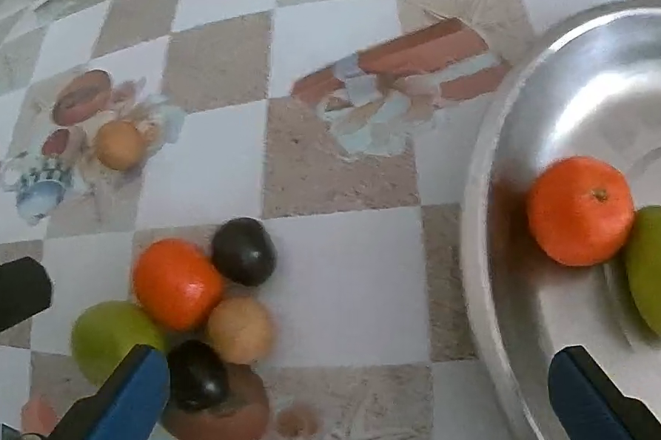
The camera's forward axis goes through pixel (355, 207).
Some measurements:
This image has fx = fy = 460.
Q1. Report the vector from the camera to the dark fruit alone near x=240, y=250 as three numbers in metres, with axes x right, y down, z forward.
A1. (-0.042, 0.011, 0.161)

